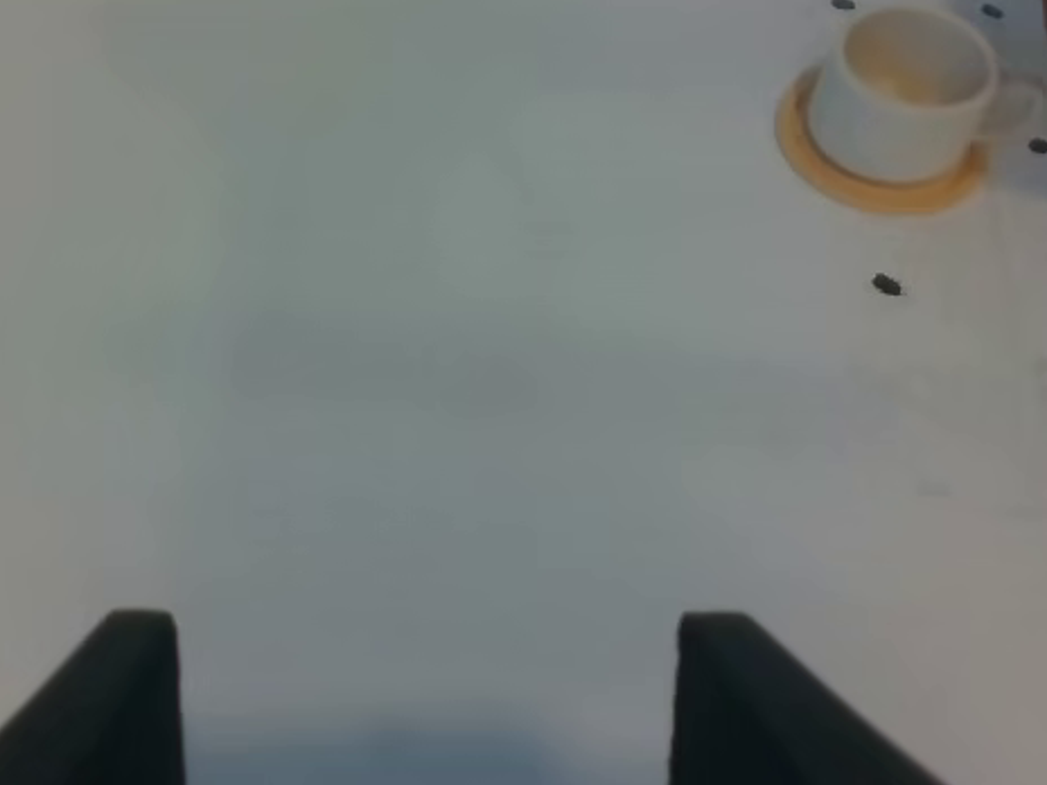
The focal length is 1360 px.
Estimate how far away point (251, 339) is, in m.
0.405
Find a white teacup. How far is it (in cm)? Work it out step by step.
Pixel: (912, 89)
Edges: (858, 174), (976, 31)
Size in the image = √((976 − 858)² + (174 − 31)²) = 185 px
Physical size ≈ 5.8 cm
Distance = focal length × physical size ÷ size in the image = 1360 × 5.8 ÷ 185 = 42.6 cm
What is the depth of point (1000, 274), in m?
0.424
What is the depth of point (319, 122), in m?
0.463
